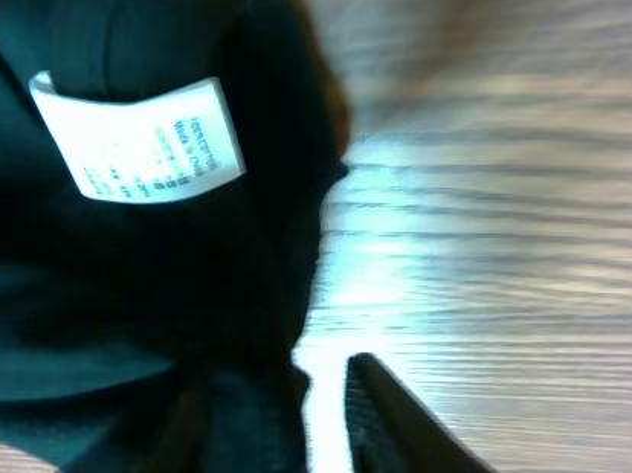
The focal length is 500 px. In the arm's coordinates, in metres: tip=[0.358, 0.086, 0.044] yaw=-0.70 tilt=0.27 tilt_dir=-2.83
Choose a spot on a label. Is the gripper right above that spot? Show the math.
Label: pixel (150, 151)
Going straight down, the gripper lands at: (301, 230)
Gap right in the picture ~ -0.030 m
Gap up in the picture ~ 0.031 m
Picture right, in the arm's axes = (cos(yaw), sin(yaw)) = (cos(-0.70), sin(-0.70)) = (0.765, -0.644)
Picture up, in the arm's axes = (-sin(yaw), cos(yaw)) = (0.644, 0.765)
Move = gap right * picture right + gap up * picture up = -0.030 * (0.765, -0.644) + 0.031 * (0.644, 0.765) = (-0.003, 0.043) m
Goal = tip + move = (0.358, 0.086) + (-0.003, 0.043) = (0.355, 0.129) m
Length of the move = sqrt((-0.003)**2 + 0.043**2) = 0.043 m
Lined up (within 0.02 m)? 0.043 >= 0.02, so no
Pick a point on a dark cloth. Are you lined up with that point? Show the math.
Dark cloth: pixel (22, 312)
Going straight down, the gripper lands at: (301, 230)
Gap right in the picture ~ -0.075 m
Gap up in the picture ~ -0.024 m
Picture right, in the arm's axes = (cos(yaw), sin(yaw)) = (cos(-0.70), sin(-0.70)) = (0.765, -0.644)
Picture up, in the arm's axes = (-sin(yaw), cos(yaw)) = (0.644, 0.765)
Move = gap right * picture right + gap up * picture up = -0.075 * (0.765, -0.644) + (-0.024) * (0.644, 0.765) = (-0.073, 0.030) m
Goal = tip + move = (0.358, 0.086) + (-0.073, 0.030) = (0.285, 0.116) m
Length of the move = sqrt((-0.073)**2 + 0.030**2) = 0.079 m
Lined up (within 0.02 m)? 0.079 >= 0.02, so no
